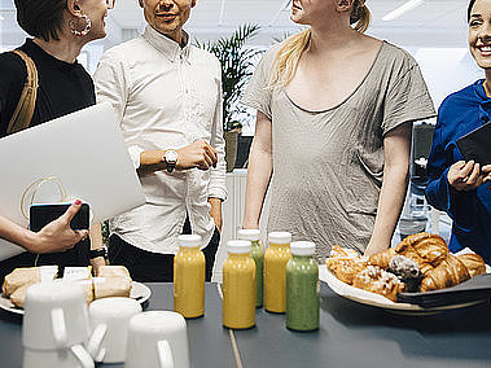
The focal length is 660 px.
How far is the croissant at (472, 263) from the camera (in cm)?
132.4
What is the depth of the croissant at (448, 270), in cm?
121.3
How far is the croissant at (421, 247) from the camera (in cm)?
128.8
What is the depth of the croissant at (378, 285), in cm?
121.7
